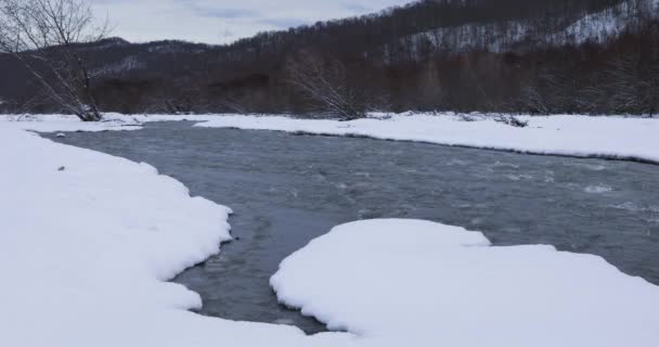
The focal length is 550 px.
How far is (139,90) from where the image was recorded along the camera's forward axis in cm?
5312

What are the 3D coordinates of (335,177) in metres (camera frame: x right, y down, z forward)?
(0.11, 0.07, 10.05)

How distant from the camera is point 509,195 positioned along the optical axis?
27.1 ft

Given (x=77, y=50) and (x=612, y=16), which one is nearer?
(x=77, y=50)

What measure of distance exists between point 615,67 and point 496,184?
23.6 meters

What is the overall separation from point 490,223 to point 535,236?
67cm

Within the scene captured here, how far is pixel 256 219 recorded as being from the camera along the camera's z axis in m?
7.07

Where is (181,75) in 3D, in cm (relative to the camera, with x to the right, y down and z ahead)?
(-1967, -1304, 7338)

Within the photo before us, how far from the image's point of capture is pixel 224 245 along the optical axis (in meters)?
5.89

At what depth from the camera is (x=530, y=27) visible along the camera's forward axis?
75875 millimetres

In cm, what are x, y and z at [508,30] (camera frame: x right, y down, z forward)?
(2509, -1993, 7719)

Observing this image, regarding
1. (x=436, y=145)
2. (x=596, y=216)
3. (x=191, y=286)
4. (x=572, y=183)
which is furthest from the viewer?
(x=436, y=145)

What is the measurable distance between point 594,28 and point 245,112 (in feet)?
163

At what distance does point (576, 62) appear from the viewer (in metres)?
33.9

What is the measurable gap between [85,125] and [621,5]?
77.5m

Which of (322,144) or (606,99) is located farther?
(606,99)

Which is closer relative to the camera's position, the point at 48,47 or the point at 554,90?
the point at 48,47

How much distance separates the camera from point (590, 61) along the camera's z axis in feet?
109

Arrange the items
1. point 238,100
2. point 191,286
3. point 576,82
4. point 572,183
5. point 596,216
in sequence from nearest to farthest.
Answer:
1. point 191,286
2. point 596,216
3. point 572,183
4. point 576,82
5. point 238,100

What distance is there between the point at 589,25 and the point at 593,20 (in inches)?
135

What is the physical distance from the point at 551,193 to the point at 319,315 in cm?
555

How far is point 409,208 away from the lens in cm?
748

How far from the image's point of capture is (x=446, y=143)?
1491 centimetres
